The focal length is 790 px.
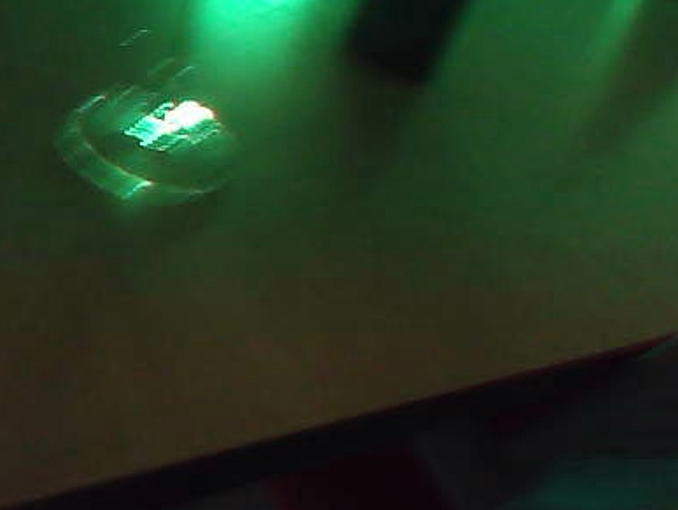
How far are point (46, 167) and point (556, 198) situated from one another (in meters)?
0.282

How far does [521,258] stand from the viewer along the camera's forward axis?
405mm

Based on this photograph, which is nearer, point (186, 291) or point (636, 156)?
point (186, 291)

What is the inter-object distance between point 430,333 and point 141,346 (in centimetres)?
12.3

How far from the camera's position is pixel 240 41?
1.547 ft

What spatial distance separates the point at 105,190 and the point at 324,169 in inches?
4.56

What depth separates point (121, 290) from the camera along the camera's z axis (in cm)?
29.1

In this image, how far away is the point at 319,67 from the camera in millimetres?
484

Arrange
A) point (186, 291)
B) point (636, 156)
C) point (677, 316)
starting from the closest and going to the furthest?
point (186, 291) < point (677, 316) < point (636, 156)

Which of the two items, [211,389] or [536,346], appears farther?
[536,346]

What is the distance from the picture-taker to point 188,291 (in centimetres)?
30.3

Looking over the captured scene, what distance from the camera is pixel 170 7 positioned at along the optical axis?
0.471 m

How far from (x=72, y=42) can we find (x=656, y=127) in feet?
1.378

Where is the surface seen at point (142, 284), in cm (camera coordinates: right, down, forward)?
(-7.4, 1.1, 29.8)

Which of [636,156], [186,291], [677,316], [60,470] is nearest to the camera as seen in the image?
[60,470]

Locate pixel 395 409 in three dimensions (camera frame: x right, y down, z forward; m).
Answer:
(0.021, 0.058, 0.298)

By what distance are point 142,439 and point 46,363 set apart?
41 mm

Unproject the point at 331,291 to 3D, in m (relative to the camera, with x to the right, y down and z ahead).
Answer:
(-0.003, 0.015, 0.333)

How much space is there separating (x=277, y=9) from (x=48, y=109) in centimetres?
21.2

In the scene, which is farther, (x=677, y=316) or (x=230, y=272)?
(x=677, y=316)

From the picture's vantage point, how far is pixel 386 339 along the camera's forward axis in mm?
323

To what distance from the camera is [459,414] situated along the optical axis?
328mm

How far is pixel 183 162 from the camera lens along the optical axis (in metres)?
0.364
